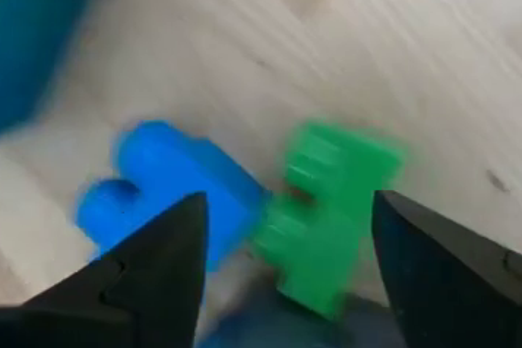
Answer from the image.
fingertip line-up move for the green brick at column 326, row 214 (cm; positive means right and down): 2, 3
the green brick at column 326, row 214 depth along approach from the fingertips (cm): 5
